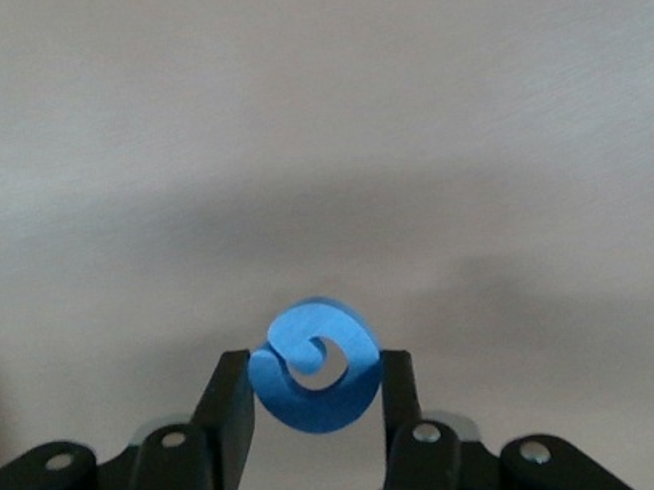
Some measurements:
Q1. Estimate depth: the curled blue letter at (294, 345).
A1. 14.5 centimeters.

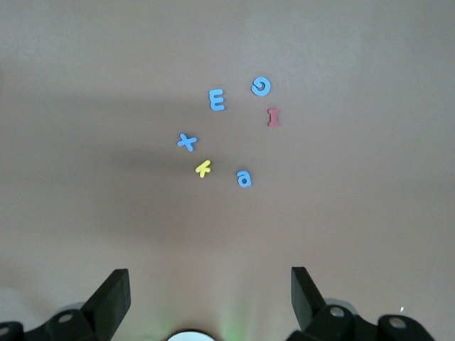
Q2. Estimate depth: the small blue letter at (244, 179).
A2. 54.5 centimeters.

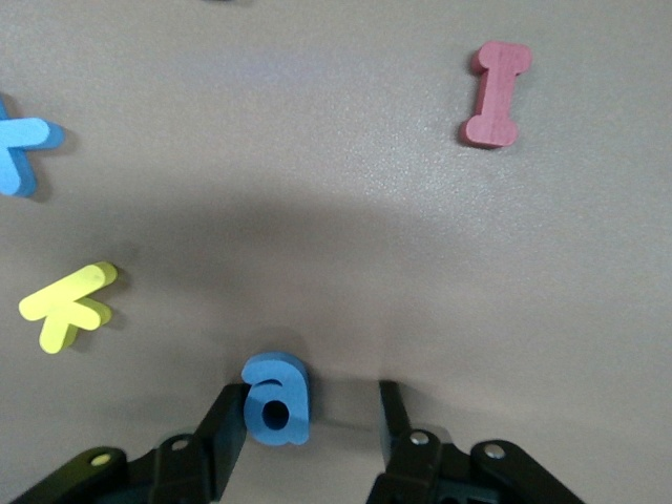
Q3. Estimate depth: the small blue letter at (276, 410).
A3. 15.4 centimeters.

